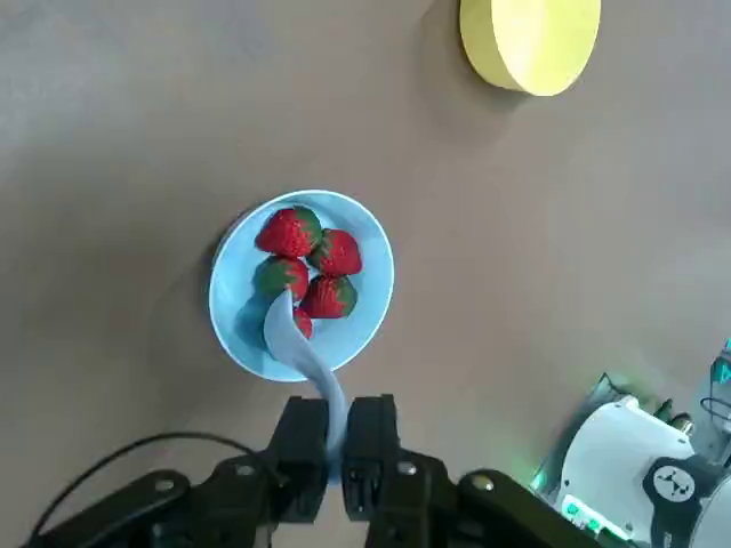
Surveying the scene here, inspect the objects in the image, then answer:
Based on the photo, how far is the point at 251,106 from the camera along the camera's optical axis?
26.7 centimetres

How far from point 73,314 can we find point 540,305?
1.359 ft

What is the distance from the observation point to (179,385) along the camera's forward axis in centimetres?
28.4

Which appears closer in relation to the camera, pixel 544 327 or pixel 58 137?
pixel 58 137

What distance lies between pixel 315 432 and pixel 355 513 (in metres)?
0.024

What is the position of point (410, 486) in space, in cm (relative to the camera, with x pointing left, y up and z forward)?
(-0.9, -4.6, 9.8)

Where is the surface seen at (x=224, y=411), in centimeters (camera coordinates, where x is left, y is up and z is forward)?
(10.0, -9.2, 30.5)

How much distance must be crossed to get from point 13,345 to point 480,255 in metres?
0.340

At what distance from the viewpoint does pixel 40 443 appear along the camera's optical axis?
0.250 metres

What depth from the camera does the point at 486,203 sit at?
39.0 cm

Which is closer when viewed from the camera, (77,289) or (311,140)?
(77,289)

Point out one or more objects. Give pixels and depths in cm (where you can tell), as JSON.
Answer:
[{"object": "blue bowl", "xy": [368, 301], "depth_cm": 30.4}, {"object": "pale spoon", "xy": [299, 346]}]

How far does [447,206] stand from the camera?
1.204ft

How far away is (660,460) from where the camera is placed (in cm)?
50.3

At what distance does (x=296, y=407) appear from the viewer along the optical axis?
136 millimetres

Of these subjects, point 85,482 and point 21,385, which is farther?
point 85,482

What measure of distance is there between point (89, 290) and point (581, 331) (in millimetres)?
502

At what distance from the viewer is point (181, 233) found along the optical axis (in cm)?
26.2
